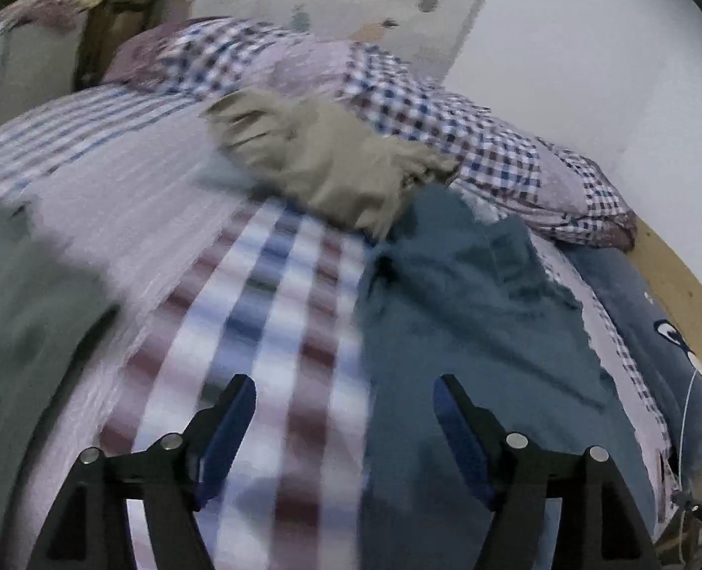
The z-distance from the camera to the spot at 532,347 is 31 centimetres.
The camera's distance to the spot at 276,108 comes out to 29 centimetres.
Between the spot at 366,477 and the spot at 159,72, the nearer to the camera turns out to be the spot at 366,477.
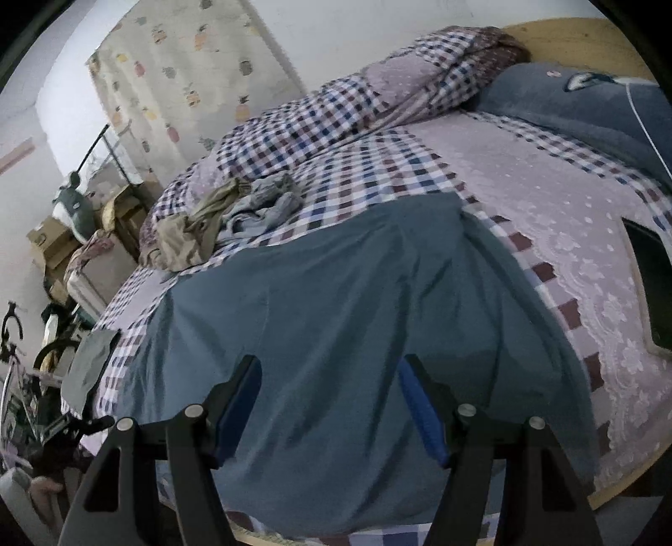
The z-distance from the camera to the spot at 365,242 is 27 centimetres.
The camera's distance to the spot at 218,100 comes out to 104 centimetres.
Between the spot at 340,435 and the spot at 254,387, the nearer to the camera turns out to be the spot at 254,387.
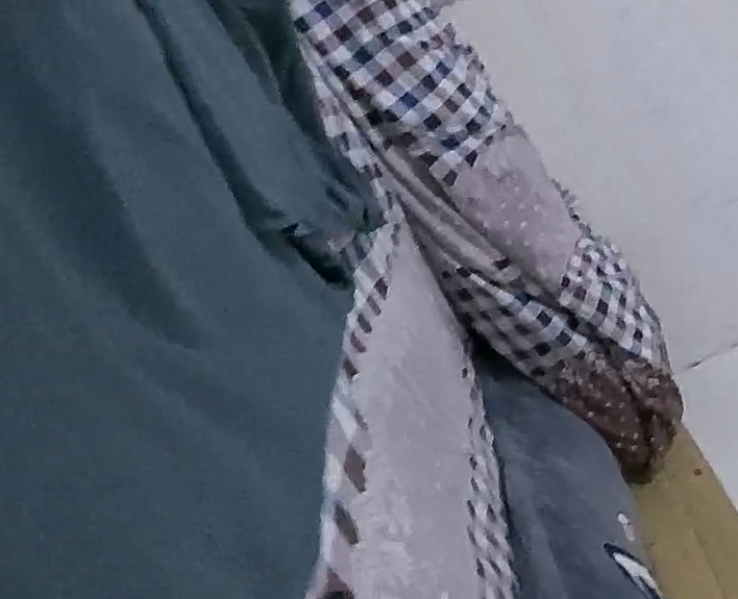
The z-distance from the camera to the spot at 473,44 is 137 centimetres.
The camera's distance to the spot at 545,403 comes out to 109 centimetres.
Between the spot at 640,223 and the spot at 372,539, the nearer to the camera turns out to be the spot at 372,539.
